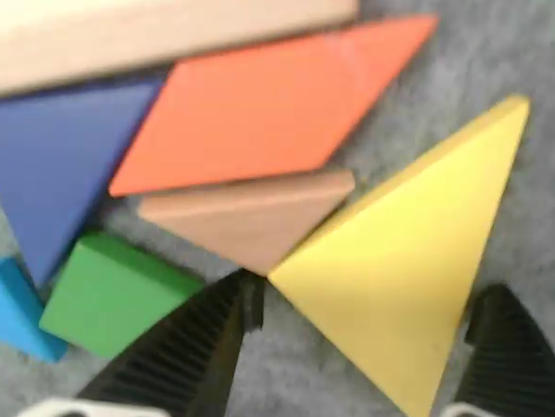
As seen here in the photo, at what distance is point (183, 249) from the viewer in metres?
0.117

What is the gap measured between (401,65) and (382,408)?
0.106 m

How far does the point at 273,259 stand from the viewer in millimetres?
109

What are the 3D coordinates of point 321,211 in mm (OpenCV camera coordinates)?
(10, 1, 101)

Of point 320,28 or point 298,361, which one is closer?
point 320,28

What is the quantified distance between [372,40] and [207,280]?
3.06 inches

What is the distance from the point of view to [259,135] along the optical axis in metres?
0.092

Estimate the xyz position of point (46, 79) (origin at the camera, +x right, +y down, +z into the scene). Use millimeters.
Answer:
(-49, -27, 92)

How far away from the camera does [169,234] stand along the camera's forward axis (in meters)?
0.116

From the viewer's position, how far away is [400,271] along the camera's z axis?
107 mm

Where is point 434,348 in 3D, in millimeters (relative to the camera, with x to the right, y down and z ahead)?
(43, 39, 117)

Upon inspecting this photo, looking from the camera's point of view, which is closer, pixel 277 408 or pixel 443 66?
pixel 443 66

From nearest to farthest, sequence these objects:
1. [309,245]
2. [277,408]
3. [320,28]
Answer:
1. [320,28]
2. [309,245]
3. [277,408]

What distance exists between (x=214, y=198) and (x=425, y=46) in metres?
0.057

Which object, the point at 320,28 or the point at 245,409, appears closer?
the point at 320,28

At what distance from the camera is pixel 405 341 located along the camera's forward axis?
117mm

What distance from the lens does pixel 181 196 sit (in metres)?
0.106

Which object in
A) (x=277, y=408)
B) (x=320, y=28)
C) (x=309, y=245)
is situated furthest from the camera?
(x=277, y=408)

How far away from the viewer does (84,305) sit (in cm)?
11.9

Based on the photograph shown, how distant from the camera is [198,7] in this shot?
3.20 inches

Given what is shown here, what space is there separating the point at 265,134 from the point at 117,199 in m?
0.048
